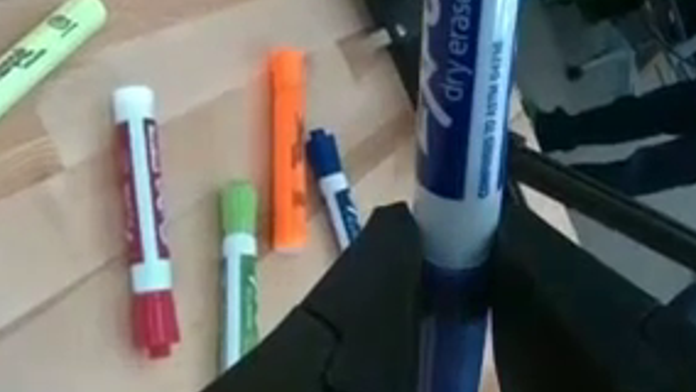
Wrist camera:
<question>What is the distance between the camera and the surface at (94, 3)? Round it.</question>
<answer>Somewhere near 35 centimeters.</answer>
<question>For this image, determine the depth of the surface at (199, 211). Round it.</question>
<answer>Close to 40 centimeters.</answer>
<question>Now determine: the surface at (572, 204) or the surface at (246, 128), which is farther from the camera?</question>
<answer>the surface at (572, 204)</answer>
<question>How far back from the lens is the surface at (224, 238)? Round it.</question>
<answer>The camera is 41 centimeters from the surface at (224, 238).</answer>
<question>Quick one: depth of the surface at (273, 265)? Round it.</question>
<answer>43 centimeters or so.</answer>
<question>For this image, determine the depth of the surface at (64, 187). Round it.</question>
<answer>35 centimeters.</answer>
